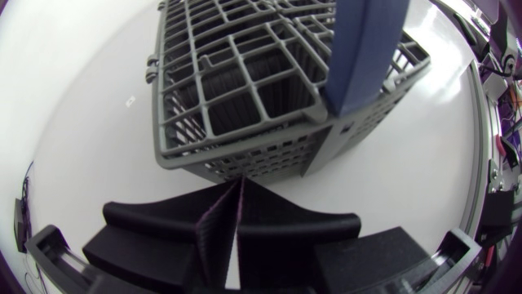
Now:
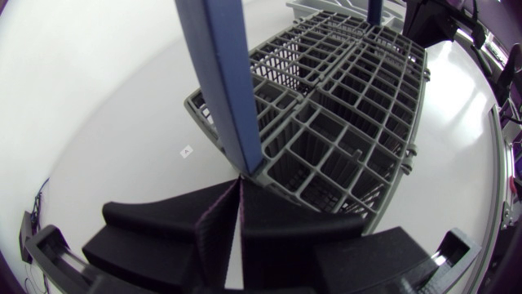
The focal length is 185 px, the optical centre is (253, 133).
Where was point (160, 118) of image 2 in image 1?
[116, 79]
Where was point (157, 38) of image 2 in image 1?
[122, 14]
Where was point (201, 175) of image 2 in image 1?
[138, 118]
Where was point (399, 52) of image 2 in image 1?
out of view
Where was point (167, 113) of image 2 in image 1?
[121, 74]
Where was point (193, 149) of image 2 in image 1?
[135, 98]
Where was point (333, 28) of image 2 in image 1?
out of view
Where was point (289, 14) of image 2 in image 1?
out of view
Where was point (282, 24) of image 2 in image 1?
out of view
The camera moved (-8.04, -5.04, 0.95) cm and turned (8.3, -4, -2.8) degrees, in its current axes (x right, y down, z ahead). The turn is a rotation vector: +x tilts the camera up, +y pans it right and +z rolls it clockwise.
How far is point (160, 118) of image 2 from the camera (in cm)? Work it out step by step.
Match in image 1: (116, 79)
Lens distortion: too large to triangulate
Depth by eye: about 31.0 cm
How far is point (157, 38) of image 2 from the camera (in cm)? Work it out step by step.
Match in image 1: (122, 14)
Lens distortion: too large to triangulate
Depth by eye: about 45.5 cm
